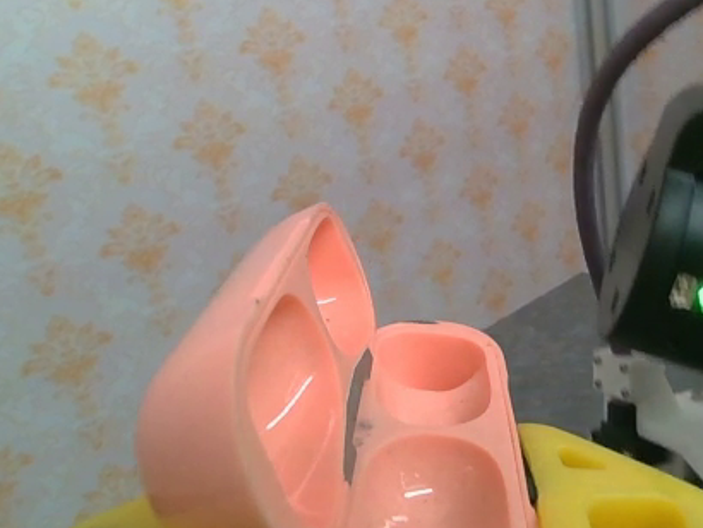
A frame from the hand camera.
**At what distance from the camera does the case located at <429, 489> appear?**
7.3 cm

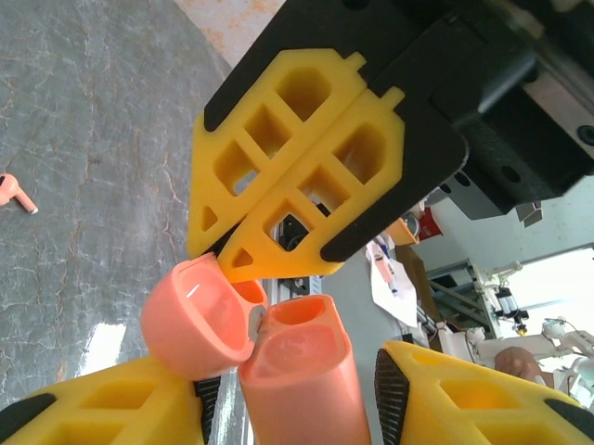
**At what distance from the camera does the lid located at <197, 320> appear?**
6.1 cm

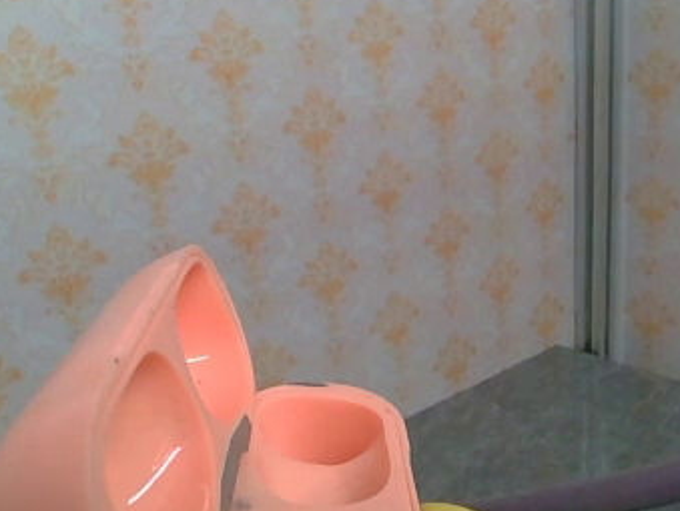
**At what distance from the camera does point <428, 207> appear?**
71.5 cm

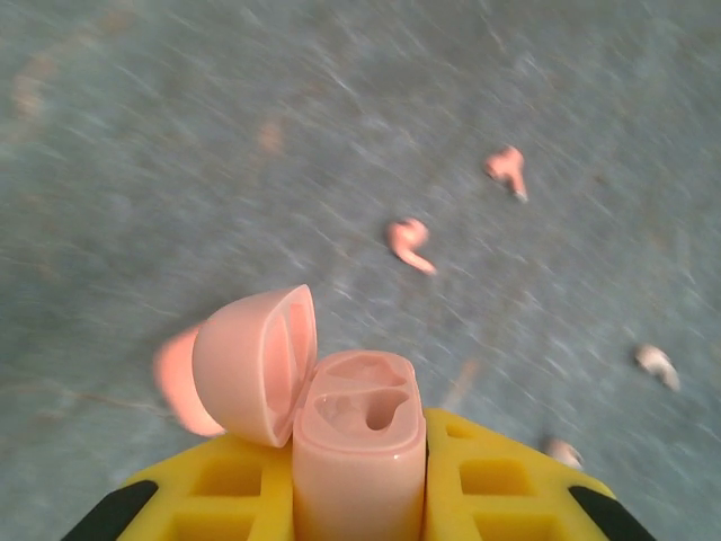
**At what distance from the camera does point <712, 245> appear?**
34.2 cm

